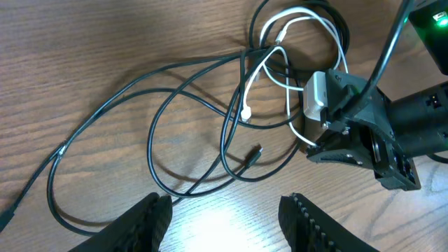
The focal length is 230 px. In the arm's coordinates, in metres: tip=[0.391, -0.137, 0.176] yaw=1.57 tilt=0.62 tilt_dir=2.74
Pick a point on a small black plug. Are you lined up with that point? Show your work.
Small black plug: pixel (254, 153)
Spot straight below the gripper: (183, 170)
Offset right in the image ≈ 0.090 m
Offset up in the image ≈ 0.020 m
Image right, in the arm's axes = (cos(yaw), sin(yaw)) = (cos(1.57), sin(1.57)) = (0.001, 1.000)
Image up, in the arm's axes = (-sin(yaw), cos(yaw)) = (-1.000, 0.001)
Move = offset right × image right + offset up × image up = 0.090 × (0.001, 1.000) + 0.020 × (-1.000, 0.001) = (-0.020, 0.090) m
Goal = tip + move = (0.391, -0.137) + (-0.020, 0.090) = (0.371, -0.047) m
Length of the move = √((-0.020)² + 0.090²) = 0.092 m
Lined up (within 0.02 m)? 0.092 ≥ 0.02, so no
